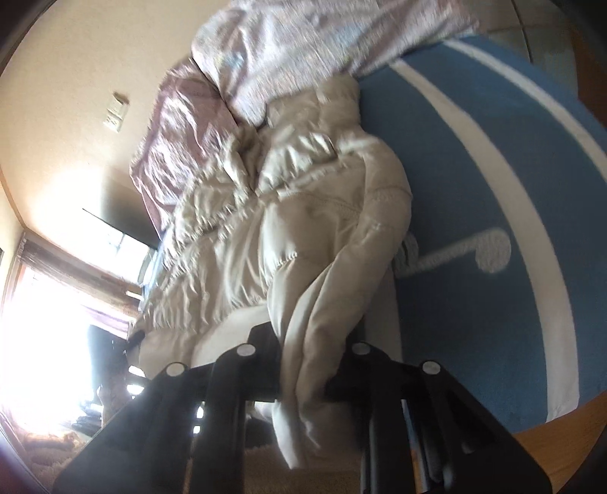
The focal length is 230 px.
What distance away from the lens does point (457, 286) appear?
141 mm

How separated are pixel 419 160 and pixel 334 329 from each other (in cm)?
19.4

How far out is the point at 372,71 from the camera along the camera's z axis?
336 mm

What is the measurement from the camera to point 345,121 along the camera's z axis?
238 millimetres

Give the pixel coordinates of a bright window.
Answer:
(45, 323)

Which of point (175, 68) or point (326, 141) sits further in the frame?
point (175, 68)

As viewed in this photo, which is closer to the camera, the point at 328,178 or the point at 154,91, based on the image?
the point at 328,178

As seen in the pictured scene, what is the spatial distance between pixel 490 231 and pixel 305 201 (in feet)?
0.500

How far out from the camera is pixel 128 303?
2.402 m

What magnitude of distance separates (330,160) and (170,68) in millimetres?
677

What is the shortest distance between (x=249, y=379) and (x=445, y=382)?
70 millimetres

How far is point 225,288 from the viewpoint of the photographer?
0.240 m

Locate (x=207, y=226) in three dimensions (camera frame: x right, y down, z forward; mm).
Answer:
(-160, -36, 366)

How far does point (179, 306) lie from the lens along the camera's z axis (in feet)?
1.014

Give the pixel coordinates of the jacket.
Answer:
[296,236]

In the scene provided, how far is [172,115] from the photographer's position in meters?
0.510

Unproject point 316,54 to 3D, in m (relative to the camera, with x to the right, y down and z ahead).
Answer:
(0.026, -0.362, 0.323)

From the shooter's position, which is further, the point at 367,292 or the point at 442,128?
the point at 442,128

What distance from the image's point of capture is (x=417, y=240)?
17.5cm
